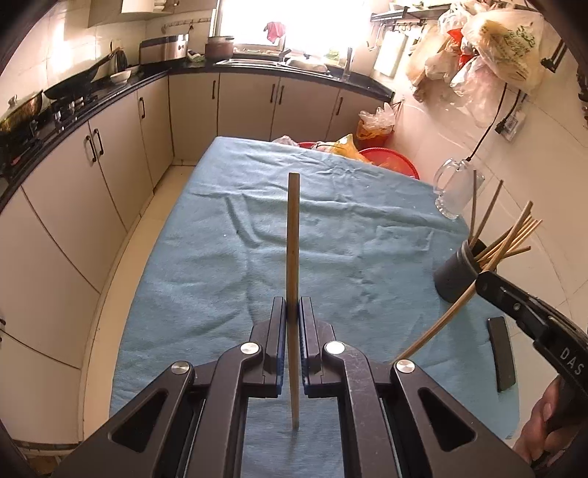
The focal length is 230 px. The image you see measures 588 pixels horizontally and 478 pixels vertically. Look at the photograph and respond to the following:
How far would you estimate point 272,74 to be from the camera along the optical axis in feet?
3.437

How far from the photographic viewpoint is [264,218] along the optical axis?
1.169ft

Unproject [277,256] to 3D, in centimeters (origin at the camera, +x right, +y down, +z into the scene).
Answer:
(-2.0, 1.6, 31.6)

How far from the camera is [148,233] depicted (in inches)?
44.04

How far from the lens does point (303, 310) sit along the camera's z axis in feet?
0.343

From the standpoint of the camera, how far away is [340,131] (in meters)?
1.340

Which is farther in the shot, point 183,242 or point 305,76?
point 305,76

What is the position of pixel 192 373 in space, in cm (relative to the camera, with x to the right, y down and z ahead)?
(-3.5, 4.5, 6.6)

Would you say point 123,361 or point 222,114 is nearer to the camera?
point 123,361

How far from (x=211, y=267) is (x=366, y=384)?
0.844 ft

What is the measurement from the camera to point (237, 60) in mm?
1188

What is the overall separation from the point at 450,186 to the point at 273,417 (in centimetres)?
60.6

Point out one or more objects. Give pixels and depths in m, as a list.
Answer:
- pale wooden chopstick [293, 257]: 0.107 m
- blue cloth-covered table [221, 257]: 0.295 m

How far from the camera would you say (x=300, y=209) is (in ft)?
1.263

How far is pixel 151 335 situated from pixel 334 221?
32.6 cm

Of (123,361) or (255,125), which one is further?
(255,125)

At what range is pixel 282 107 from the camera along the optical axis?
1.227m

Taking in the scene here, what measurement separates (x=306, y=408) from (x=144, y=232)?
129.4cm
